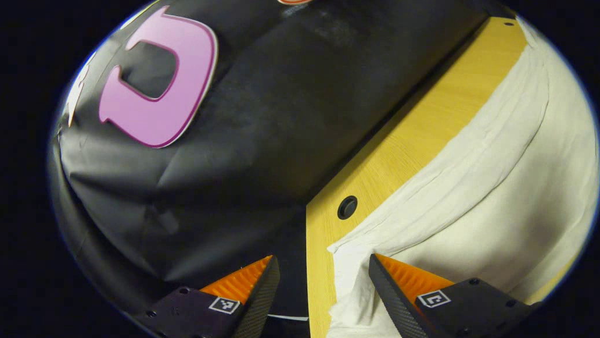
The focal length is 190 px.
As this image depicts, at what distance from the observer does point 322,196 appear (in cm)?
46.0

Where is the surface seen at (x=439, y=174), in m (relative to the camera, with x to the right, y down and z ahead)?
(0.174, 0.006, 0.184)

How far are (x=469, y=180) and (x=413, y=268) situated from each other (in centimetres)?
13.1

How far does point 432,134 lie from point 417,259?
8.86 inches

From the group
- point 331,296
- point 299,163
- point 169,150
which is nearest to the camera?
point 331,296

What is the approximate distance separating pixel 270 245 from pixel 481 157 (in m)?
0.52

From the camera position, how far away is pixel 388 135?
1.192 feet

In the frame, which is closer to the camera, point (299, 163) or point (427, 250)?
point (427, 250)

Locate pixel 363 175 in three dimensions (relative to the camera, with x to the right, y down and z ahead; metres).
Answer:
(0.128, 0.014, 0.361)

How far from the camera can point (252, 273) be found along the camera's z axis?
0.11 meters

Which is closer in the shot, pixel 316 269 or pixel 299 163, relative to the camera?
pixel 316 269

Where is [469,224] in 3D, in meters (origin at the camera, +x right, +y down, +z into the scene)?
(0.162, 0.061, 0.116)

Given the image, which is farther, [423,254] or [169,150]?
[169,150]

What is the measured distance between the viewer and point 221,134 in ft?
1.05

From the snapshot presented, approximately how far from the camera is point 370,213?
27.2 centimetres

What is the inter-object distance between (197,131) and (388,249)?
370 mm

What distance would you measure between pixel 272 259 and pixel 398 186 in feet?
0.71

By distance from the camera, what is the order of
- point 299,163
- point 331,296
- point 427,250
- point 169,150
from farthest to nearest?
point 299,163 > point 169,150 > point 331,296 > point 427,250

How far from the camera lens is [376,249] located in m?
0.20

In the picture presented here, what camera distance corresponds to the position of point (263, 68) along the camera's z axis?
25.8cm

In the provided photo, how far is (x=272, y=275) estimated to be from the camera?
0.381ft

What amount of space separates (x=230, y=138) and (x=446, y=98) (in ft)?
1.40

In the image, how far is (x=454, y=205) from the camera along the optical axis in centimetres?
14.0
